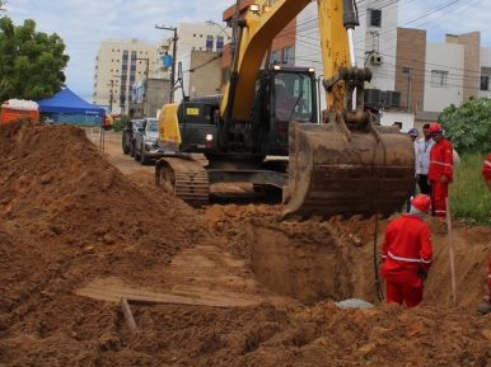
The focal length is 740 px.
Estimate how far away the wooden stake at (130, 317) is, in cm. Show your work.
Edges: (123, 297), (133, 333)
Physical span ≈ 26.8 cm
Apparent span = √((133 - 123)² + (333 - 297)²) = 37 px
Distance = focal length · physical span / apparent span = 740 · 26.8 / 37 = 536.0 cm
